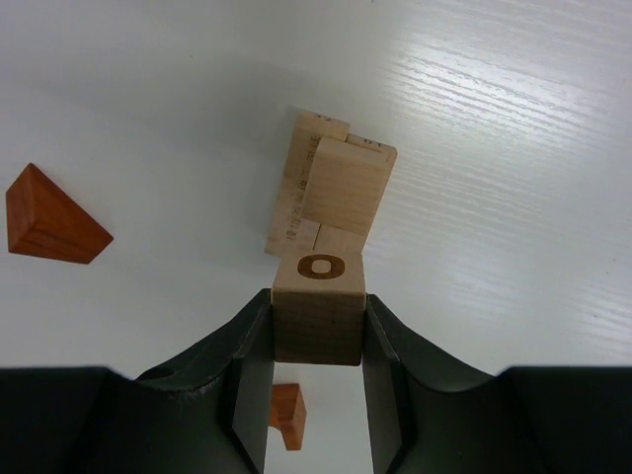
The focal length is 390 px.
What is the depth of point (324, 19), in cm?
16.8
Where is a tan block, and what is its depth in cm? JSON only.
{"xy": [290, 232], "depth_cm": 20.0}
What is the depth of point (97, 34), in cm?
17.9
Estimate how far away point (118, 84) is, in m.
0.19
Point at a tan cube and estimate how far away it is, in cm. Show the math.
Location: (350, 173)
Edge pixels: (334, 226), (357, 146)
Size in pixels = sqrt((357 - 334)**2 + (226 - 146)**2) = 83 px
Actual size ~ 3.4 cm
Distance = focal length * actual size / size in pixels = 390 * 3.4 / 83 = 16.0 cm
